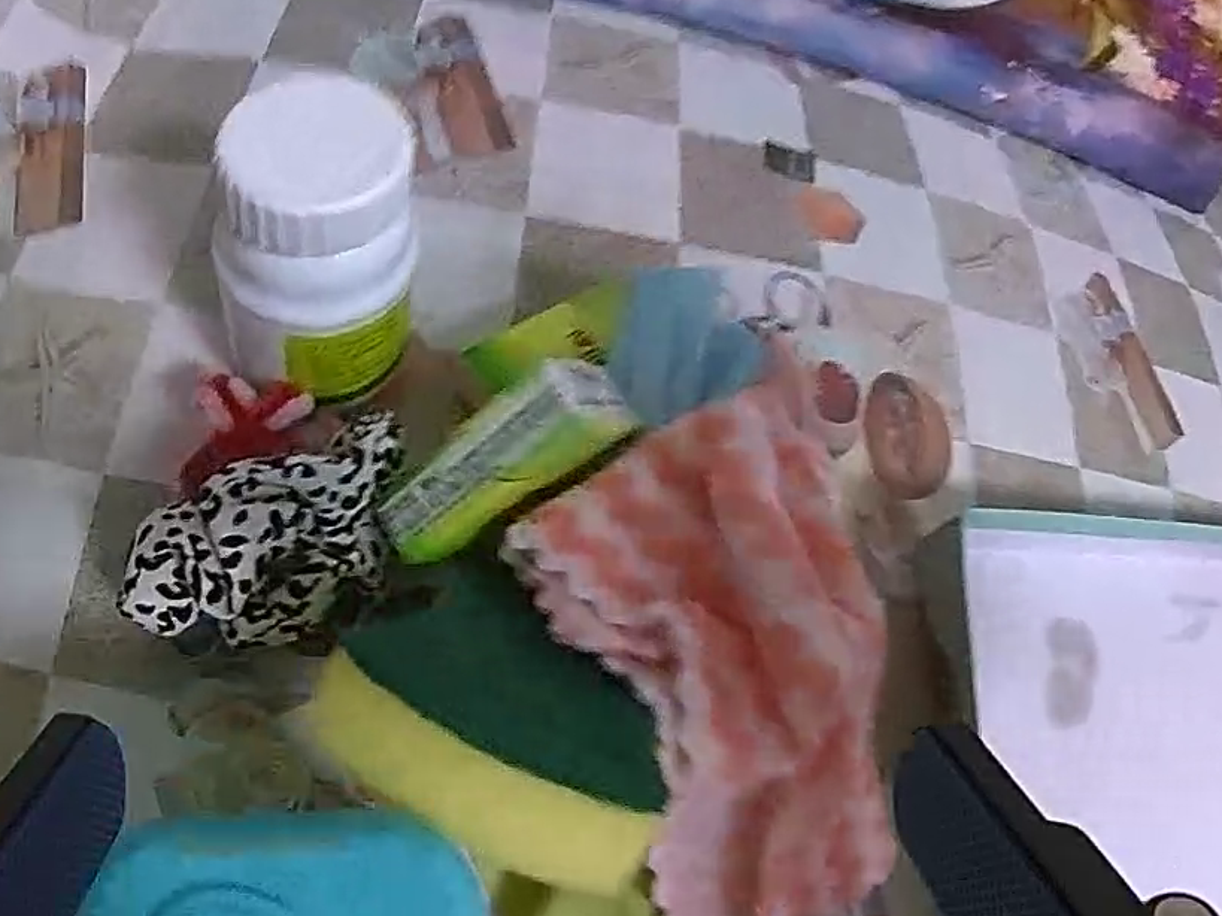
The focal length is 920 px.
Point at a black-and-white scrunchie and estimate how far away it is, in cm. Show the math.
Position in the image: (266, 542)
Edges: (235, 463), (303, 638)
Apparent size = √((303 − 235)² + (638 − 463)²) = 188 px
True size ≈ 4.9 cm
Depth = focal length × true size ÷ apparent size = 920 × 4.9 ÷ 188 = 24.0 cm
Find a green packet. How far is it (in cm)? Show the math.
Position in the image: (506, 454)
Edges: (470, 416), (529, 504)
Apparent size = √((529 − 470)² + (504 − 416)²) = 106 px
True size ≈ 2.9 cm
Depth = focal length × true size ÷ apparent size = 920 × 2.9 ÷ 106 = 25.2 cm
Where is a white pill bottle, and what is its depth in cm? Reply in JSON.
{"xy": [315, 252], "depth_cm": 22.1}
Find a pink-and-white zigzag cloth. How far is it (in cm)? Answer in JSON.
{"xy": [728, 634], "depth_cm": 21.4}
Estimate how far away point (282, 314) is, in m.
0.239
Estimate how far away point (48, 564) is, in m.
0.261
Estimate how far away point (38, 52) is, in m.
0.334
